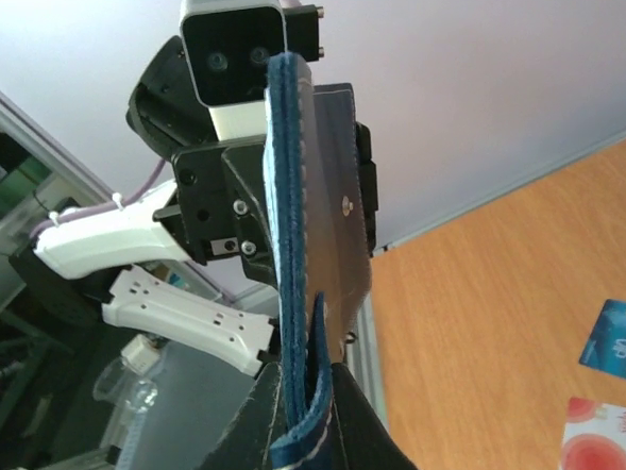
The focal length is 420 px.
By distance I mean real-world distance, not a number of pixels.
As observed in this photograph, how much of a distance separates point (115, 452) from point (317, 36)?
0.857 metres

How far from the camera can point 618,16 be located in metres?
0.568

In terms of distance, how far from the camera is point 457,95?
2.084 feet

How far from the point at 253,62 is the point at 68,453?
2.987 meters

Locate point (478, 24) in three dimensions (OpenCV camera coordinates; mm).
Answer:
(227, -288, 574)

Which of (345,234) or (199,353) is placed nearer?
(345,234)

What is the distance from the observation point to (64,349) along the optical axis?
3.306 metres

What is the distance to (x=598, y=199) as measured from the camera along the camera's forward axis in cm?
55.8

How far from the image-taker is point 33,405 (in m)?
3.030

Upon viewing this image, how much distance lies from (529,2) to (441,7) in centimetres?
11.6

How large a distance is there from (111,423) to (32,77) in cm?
67.6

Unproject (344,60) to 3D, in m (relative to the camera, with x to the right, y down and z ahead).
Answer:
(0.046, -0.253, 0.604)

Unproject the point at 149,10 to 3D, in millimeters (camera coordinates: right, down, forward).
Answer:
(-221, -303, 555)

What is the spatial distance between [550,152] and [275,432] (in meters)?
0.758

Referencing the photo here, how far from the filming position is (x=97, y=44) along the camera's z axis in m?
0.582

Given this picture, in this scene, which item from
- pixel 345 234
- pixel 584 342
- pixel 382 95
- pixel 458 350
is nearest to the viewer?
pixel 345 234

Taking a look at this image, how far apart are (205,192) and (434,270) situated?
503 mm

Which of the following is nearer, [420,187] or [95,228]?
[95,228]

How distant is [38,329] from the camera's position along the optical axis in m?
3.300

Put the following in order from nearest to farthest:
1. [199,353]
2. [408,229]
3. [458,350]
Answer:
[458,350]
[408,229]
[199,353]

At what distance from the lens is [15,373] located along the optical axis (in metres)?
3.198

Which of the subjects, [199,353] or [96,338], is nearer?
[199,353]

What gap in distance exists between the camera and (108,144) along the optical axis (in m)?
0.679
